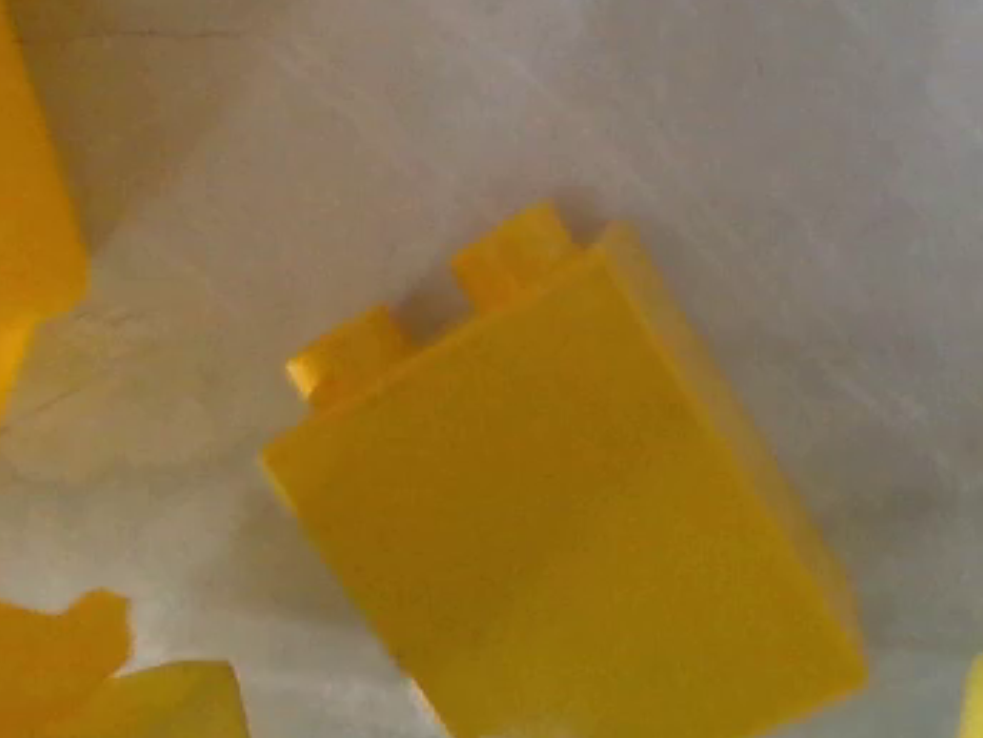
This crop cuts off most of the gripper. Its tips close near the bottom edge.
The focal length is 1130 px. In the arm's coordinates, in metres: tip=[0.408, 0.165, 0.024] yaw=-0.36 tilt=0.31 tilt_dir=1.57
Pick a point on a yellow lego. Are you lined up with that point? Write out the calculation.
Yellow lego: at (541, 490)
Spot straight below the gripper: (599, 716)
Gap right in the picture: about -0.004 m
Gap up in the picture: about 0.021 m
Picture right, in the arm's axes = (cos(yaw), sin(yaw)) = (cos(-0.36), sin(-0.36)) = (0.936, -0.352)
Picture up, in the arm's axes = (-sin(yaw), cos(yaw)) = (0.352, 0.936)
Move = gap right * picture right + gap up * picture up = -0.004 * (0.936, -0.352) + 0.021 * (0.352, 0.936) = (0.004, 0.021) m
New position = tip + move = (0.408, 0.165) + (0.004, 0.021) = (0.412, 0.186) m
Distance to move = sqrt(0.004^2 + 0.021^2) = 0.021 m
Lined up (within 0.02 m)? 0.021 >= 0.02, so no
